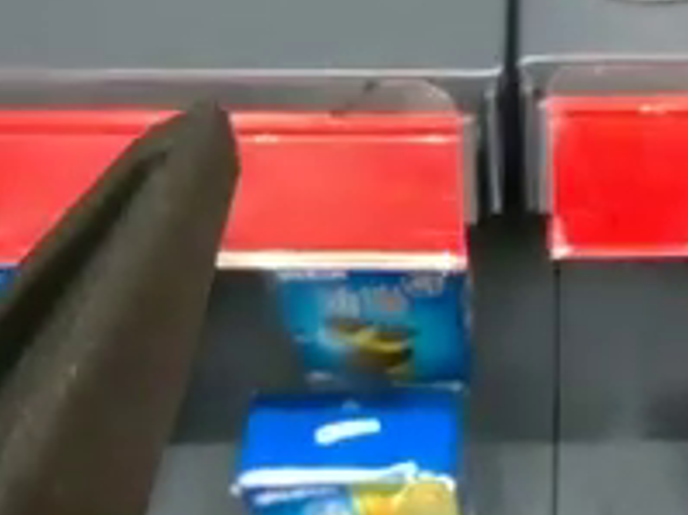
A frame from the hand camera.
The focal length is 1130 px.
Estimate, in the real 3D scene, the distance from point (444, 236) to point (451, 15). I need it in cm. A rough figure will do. roughly 6 cm
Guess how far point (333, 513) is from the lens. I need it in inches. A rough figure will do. roughly 21 in
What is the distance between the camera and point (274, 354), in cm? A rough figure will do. roughly 68 cm
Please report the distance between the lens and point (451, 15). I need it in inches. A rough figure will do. roughly 11 in
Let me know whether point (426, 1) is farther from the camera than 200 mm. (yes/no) yes
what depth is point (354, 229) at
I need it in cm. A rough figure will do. roughly 28 cm
